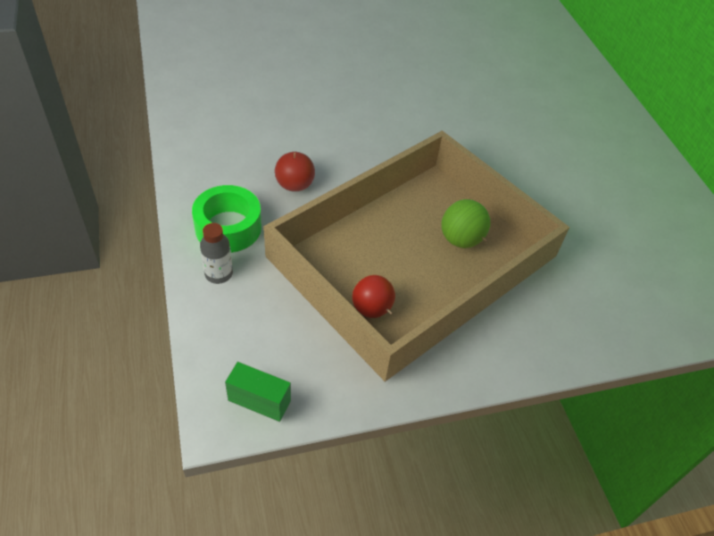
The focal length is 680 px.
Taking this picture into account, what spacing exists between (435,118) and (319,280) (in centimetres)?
54.4

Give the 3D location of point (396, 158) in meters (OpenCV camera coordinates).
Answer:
(0.070, -0.192, 1.196)

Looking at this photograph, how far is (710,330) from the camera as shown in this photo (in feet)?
3.611

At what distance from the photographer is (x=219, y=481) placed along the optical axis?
5.960 feet

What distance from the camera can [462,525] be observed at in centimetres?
178.9

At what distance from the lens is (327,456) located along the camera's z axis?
1.882 m

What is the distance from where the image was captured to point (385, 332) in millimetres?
1051

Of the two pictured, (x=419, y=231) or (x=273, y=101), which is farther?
(x=273, y=101)

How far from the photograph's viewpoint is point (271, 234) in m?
1.065

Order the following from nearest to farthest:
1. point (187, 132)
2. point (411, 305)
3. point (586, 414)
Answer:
point (411, 305) → point (187, 132) → point (586, 414)

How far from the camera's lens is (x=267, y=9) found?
5.266 ft

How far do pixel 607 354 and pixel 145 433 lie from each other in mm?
1322

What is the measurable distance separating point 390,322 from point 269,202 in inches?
12.87

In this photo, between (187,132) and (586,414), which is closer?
(187,132)

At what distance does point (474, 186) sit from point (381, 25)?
1.876 feet

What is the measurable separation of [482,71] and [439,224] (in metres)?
0.491

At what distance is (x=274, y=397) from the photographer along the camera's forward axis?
91.1 centimetres

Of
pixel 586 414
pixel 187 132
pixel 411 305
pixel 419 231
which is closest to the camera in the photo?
pixel 411 305

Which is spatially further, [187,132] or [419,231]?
[187,132]

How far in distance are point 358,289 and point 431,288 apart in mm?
145

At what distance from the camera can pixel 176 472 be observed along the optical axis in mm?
1825

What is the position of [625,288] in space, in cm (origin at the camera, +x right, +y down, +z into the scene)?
(45.1, 3.4, 114.5)

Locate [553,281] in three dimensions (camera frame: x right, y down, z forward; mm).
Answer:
(330, 23, 1142)
